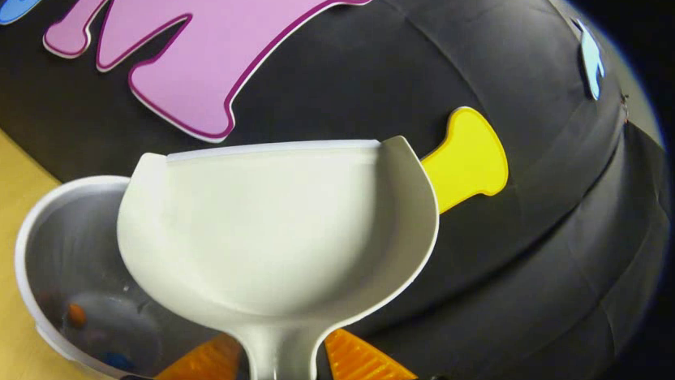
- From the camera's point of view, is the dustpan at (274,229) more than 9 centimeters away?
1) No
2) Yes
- 2
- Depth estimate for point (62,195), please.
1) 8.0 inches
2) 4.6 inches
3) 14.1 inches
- 2
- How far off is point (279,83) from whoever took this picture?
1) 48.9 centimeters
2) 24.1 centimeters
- 2
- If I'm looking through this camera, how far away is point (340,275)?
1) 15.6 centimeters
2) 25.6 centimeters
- 1
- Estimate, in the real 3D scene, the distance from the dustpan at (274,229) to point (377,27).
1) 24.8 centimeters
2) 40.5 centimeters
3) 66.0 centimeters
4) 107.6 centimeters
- 1
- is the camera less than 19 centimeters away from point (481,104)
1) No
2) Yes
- 1
